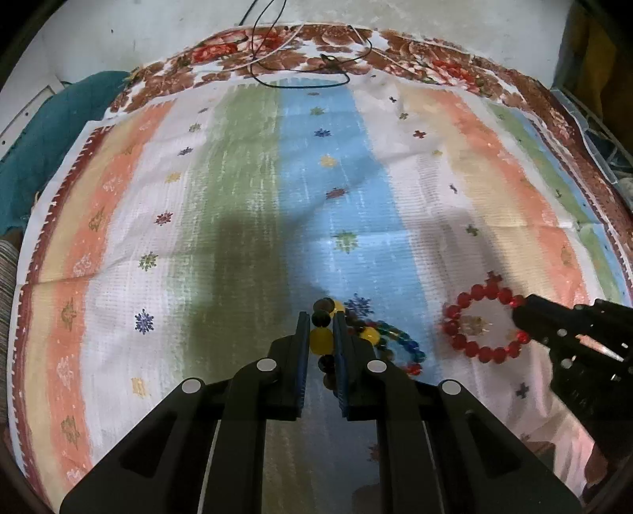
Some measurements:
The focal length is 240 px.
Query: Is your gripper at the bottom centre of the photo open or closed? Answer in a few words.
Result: Nearly closed
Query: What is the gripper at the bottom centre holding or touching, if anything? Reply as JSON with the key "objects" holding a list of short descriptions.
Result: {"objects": ["multicoloured beaded bracelet"]}
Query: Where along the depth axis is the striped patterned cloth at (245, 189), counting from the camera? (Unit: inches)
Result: 9.4
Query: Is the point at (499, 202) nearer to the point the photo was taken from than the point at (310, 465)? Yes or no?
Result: No
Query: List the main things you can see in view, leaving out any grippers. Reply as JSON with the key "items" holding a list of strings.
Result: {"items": ["striped patterned cloth", "floral-patterned fabric", "red beaded bracelet", "multicoloured beaded bracelet", "black cable", "teal cushion or fabric"]}
